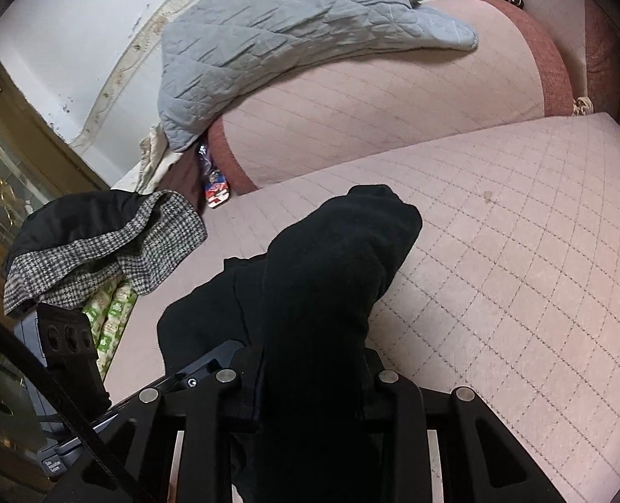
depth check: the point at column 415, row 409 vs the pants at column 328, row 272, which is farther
pants at column 328, row 272
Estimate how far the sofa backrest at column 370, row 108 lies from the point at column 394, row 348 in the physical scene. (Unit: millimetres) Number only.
363
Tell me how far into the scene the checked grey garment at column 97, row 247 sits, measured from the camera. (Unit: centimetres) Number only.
44.1
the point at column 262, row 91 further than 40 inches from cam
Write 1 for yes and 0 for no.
0
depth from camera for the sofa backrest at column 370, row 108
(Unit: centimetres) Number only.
37.5
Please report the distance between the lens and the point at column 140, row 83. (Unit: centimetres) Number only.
62.9
